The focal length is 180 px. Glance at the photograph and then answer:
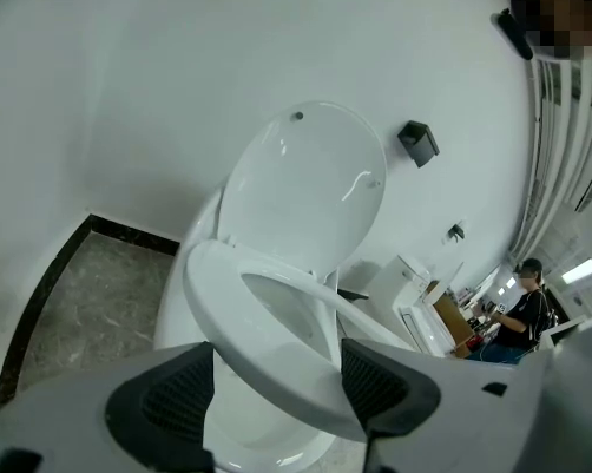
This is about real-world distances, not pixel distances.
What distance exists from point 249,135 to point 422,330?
3.885 feet

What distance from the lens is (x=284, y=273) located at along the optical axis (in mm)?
414

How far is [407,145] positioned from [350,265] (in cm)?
79.1

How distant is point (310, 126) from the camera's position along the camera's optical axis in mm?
345

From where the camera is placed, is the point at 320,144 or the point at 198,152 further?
the point at 198,152

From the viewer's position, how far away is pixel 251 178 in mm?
348

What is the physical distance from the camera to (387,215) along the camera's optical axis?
0.98 meters

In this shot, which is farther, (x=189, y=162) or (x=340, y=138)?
(x=189, y=162)

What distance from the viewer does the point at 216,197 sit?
1.104 ft

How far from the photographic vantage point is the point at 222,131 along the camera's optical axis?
20.77 inches

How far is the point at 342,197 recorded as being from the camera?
43.5 cm

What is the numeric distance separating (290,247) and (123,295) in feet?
2.08

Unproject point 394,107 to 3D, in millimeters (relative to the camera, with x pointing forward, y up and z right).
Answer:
(614, 531, 406)

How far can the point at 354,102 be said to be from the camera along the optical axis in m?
0.57

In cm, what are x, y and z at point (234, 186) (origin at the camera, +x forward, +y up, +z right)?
(34.1, 10.1, -12.2)

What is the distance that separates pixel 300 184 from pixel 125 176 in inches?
25.35

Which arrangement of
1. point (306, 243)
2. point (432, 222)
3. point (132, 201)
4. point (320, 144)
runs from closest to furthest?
1. point (320, 144)
2. point (306, 243)
3. point (132, 201)
4. point (432, 222)

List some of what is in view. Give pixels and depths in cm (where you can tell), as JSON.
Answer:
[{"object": "lid", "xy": [302, 191], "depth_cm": 40.1}, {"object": "bowl", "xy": [254, 433]}]
